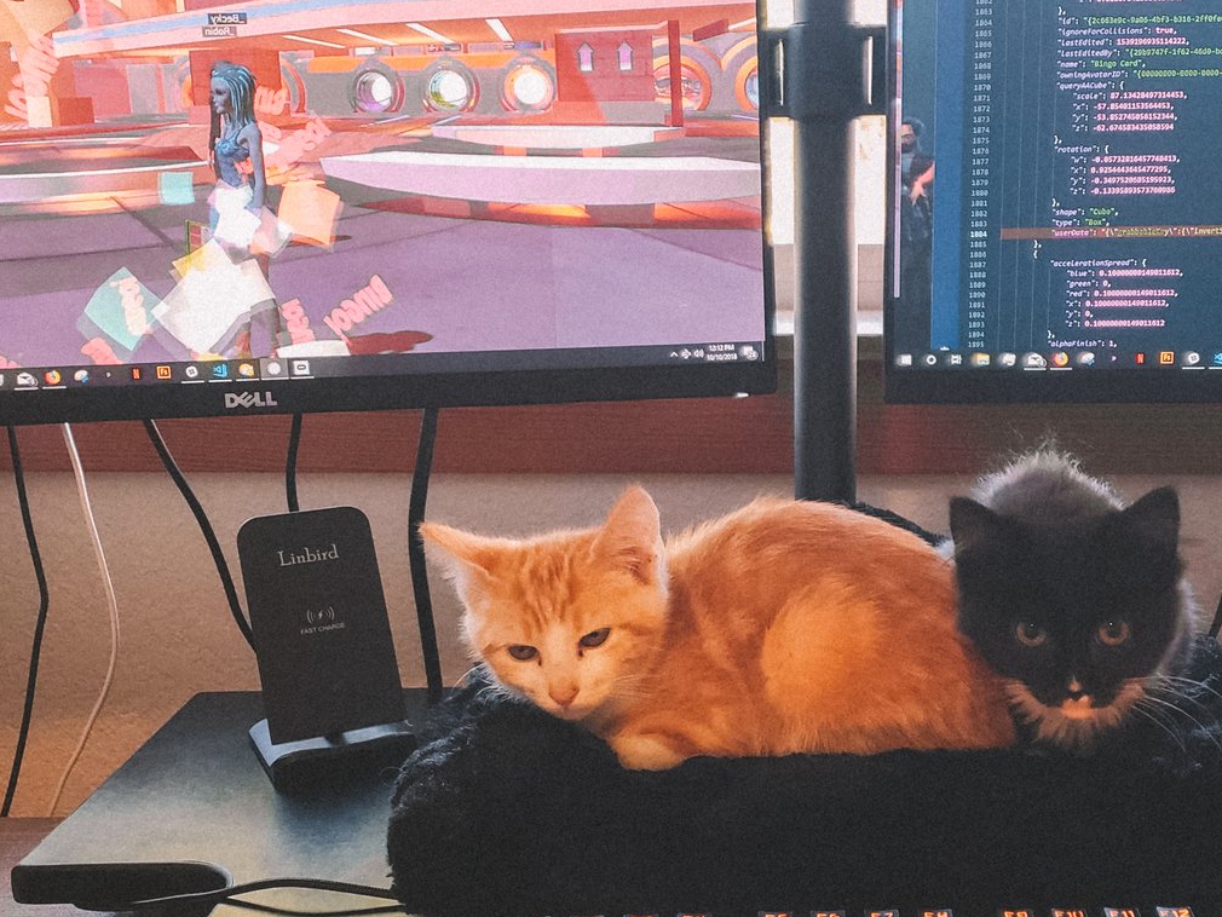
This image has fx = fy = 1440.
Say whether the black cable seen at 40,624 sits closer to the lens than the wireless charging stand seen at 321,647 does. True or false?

false

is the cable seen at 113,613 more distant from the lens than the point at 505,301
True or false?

true

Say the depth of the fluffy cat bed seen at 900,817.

51.6 centimeters

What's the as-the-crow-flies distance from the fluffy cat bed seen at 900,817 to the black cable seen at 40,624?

57.0 centimeters

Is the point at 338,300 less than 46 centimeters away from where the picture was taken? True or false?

false

